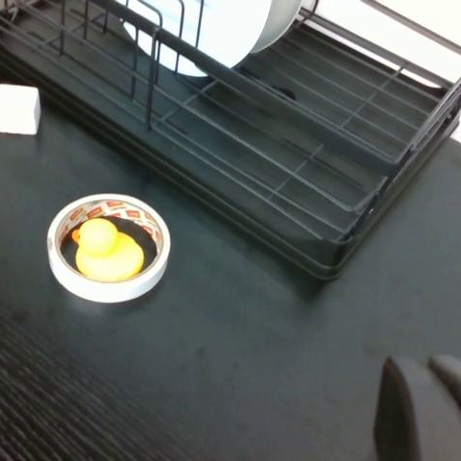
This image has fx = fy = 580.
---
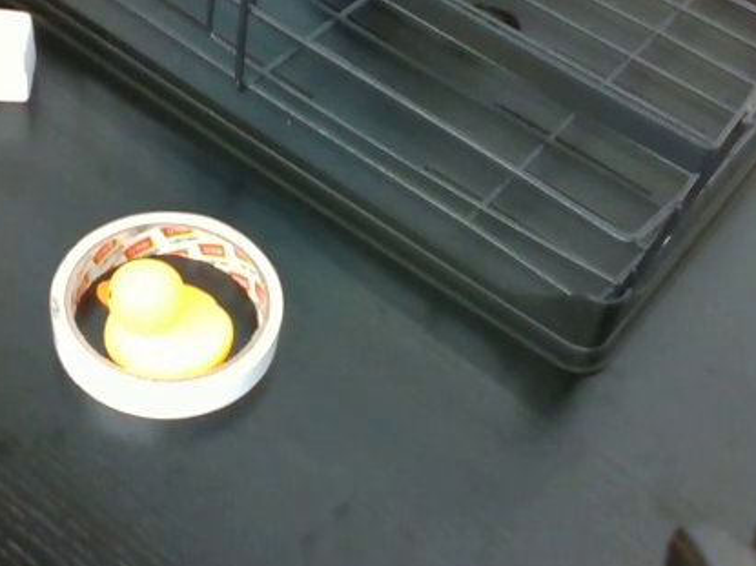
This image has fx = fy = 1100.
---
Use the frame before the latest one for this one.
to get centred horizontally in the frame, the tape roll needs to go right.
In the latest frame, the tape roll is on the left.
